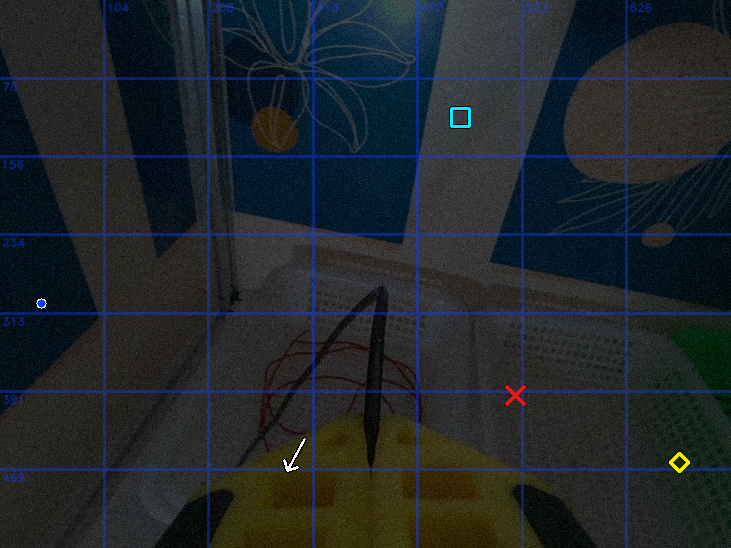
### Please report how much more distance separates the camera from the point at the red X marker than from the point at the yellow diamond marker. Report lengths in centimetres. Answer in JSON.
{"result_cm": 10.0}

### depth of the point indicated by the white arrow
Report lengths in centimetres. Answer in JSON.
{"result_cm": 7.1}

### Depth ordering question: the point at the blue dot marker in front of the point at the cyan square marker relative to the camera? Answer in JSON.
{"result": true}

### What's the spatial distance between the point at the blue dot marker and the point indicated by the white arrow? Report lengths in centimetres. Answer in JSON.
{"result_cm": 41.2}

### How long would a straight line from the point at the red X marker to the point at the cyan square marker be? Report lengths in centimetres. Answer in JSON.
{"result_cm": 36.4}

